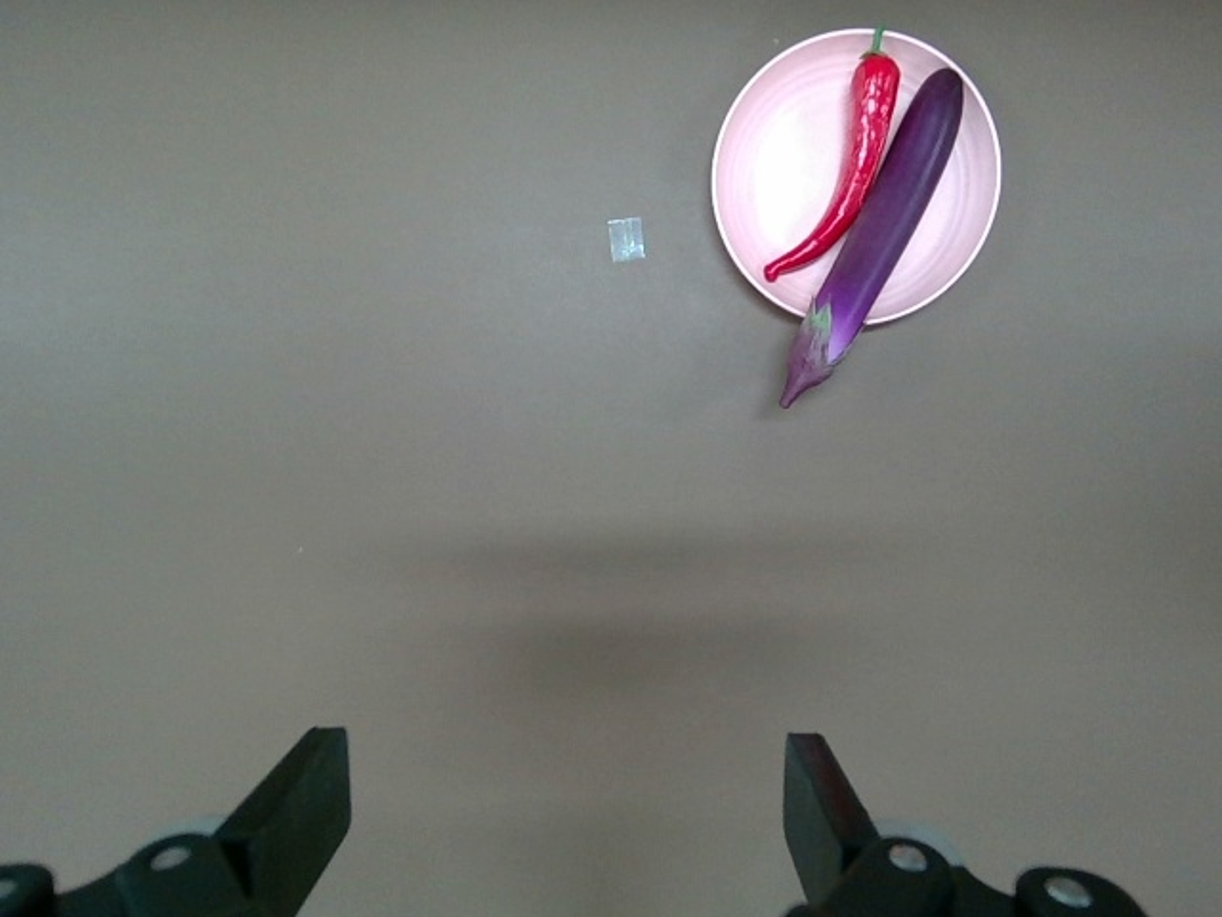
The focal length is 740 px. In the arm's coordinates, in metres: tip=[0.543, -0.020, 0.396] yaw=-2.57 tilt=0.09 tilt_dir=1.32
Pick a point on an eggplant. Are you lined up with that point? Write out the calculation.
Eggplant: pixel (875, 239)
Spot straight below the gripper: (637, 470)
Offset right in the image ≈ 0.162 m
Offset up in the image ≈ 0.160 m
Image right, in the arm's axes = (cos(yaw), sin(yaw)) = (cos(-2.57), sin(-2.57)) = (-0.841, -0.541)
Image up, in the arm's axes = (-sin(yaw), cos(yaw)) = (0.541, -0.841)
Move = offset right × image right + offset up × image up = 0.162 × (-0.841, -0.541) + 0.160 × (0.541, -0.841) = (-0.050, -0.222) m
Goal = tip + move = (0.543, -0.020) + (-0.050, -0.222) = (0.493, -0.242) m
Distance to move = √((-0.050)² + (-0.222)²) = 0.228 m
Lined up (within 0.02 m)? 0.228 ≥ 0.02, so no
